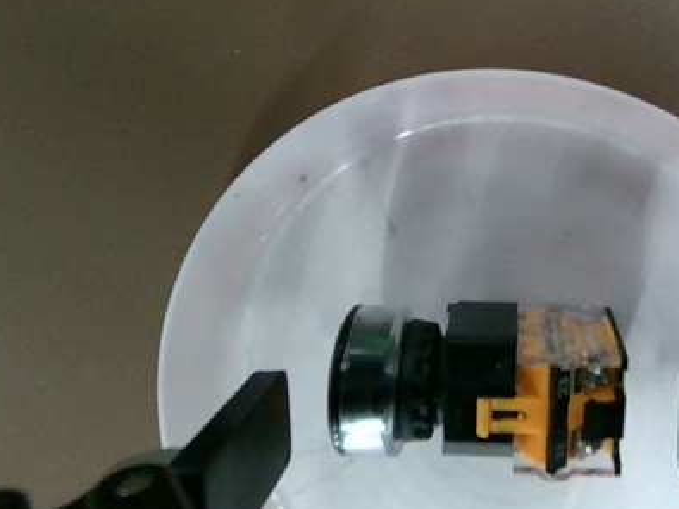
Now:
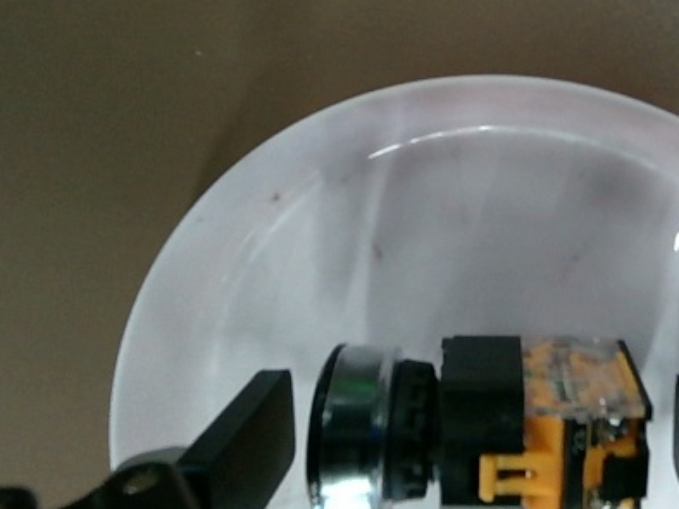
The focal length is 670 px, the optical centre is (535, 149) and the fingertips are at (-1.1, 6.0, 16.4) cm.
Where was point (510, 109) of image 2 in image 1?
[509, 100]
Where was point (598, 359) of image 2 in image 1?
[585, 322]
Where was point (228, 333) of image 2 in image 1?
[260, 299]
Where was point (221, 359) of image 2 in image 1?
[254, 322]
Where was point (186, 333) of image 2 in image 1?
[224, 299]
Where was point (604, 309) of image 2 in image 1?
[592, 280]
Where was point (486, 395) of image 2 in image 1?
[483, 348]
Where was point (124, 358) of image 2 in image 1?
[170, 319]
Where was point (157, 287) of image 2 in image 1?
[199, 257]
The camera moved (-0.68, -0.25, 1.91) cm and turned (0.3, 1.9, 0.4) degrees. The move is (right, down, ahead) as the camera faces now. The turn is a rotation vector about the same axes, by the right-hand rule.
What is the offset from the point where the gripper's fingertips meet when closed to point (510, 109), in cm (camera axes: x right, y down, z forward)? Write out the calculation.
Match in image 1: (509, 100)
Lens distortion: small
Corrected for the turn = (509, 100) rotated by (-0.3, -1.9, -0.4) degrees = (486, 104)
Shift in x = 486 - 510 = -24 px
Pixels from centre = 486 - 535 = -49 px
Depth = (focal length · move right - pixels from centre · move ahead) / shift = (670 · (-0.68) - (-49) · 1.91) / (-24) = (-455.6 - (-93.59)) / (-24) = -362.01 / (-24) = 15.1 cm
Right of the camera = (x - centre x) · depth / focal length = (510 - 535) · 15.1 / 670 = -0.6 cm
Down from the camera = (y - centre y) · depth / focal length = (109 - 149) · 15.1 / 670 = -0.9 cm
From the fingertips = (right, down, depth) - fingertips = (-0.6, -0.9, 15.1) - (-1.1, 6.0, 16.4) = (0.5, -6.9, -1.3) cm
Between the fingers? no
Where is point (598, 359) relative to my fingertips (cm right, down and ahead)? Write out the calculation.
Match in image 1: (585, 322)
Lens distortion: small
Corrected for the turn = (585, 322) rotated by (-0.3, -1.9, -0.4) degrees = (564, 325)
Shift in x = 564 - 598 = -34 px
Pixels from centre = 564 - 535 = 29 px
Depth = (focal length · move right - pixels from centre · move ahead) / shift = (670 · (-0.68) - 29 · 1.91) / (-34) = (-455.6 - 55.39) / (-34) = -510.99 / (-34) = 15.0 cm
Right of the camera = (x - centre x) · depth / focal length = (598 - 535) · 15.0 / 670 = 1.4 cm
Down from the camera = (y - centre y) · depth / focal length = (359 - 149) · 15.0 / 670 = 4.7 cm
From the fingertips = (right, down, depth) - fingertips = (1.4, 4.7, 15.0) - (-1.1, 6.0, 16.4) = (2.5, -1.3, -1.4) cm
Between the fingers? maybe
